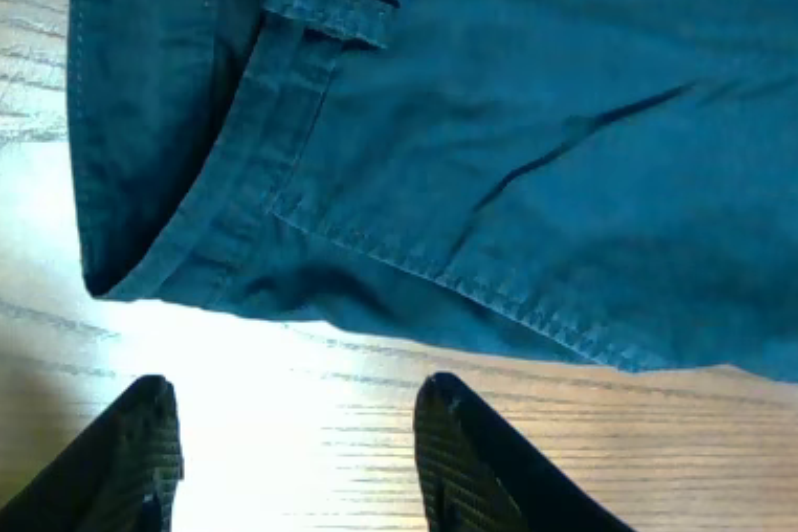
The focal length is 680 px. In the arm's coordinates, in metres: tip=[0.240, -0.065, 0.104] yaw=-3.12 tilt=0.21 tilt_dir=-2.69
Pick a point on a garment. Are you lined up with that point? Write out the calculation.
Garment: pixel (518, 40)
Where the gripper would land: (228, 158)
Error right in the image ≈ 0.085 m
Error up in the image ≈ 0.030 m
Image right, in the arm's axes = (cos(yaw), sin(yaw)) = (cos(-3.12), sin(-3.12)) = (-1.000, -0.022)
Image up, in the arm's axes = (-sin(yaw), cos(yaw)) = (0.022, -1.000)
Move = error right × image right + error up × image up = 0.085 × (-1.000, -0.022) + 0.030 × (0.022, -1.000) = (-0.084, -0.032) m
New position = tip + move = (0.240, -0.065) + (-0.084, -0.032) = (0.156, -0.097) m
Length of the move = √((-0.084)² + (-0.032)²) = 0.090 m
Lined up (within 0.02 m)? 0.090 ≥ 0.02, so no
